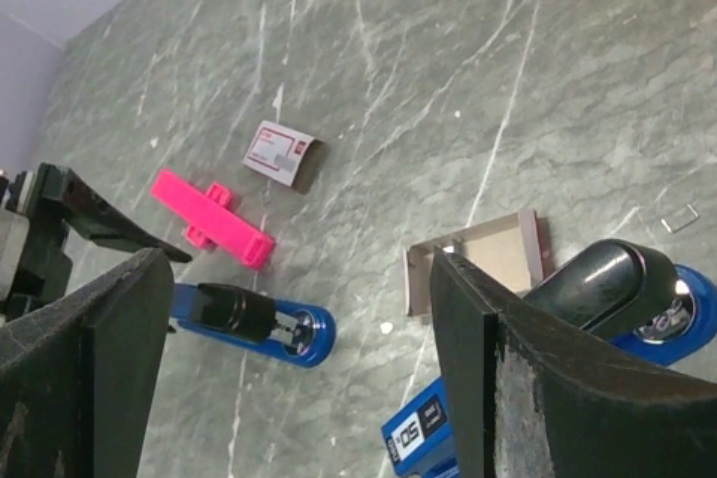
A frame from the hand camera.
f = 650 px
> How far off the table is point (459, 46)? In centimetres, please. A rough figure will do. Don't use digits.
zero centimetres
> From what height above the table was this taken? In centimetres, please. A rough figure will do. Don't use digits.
twenty-nine centimetres
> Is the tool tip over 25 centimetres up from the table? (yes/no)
no
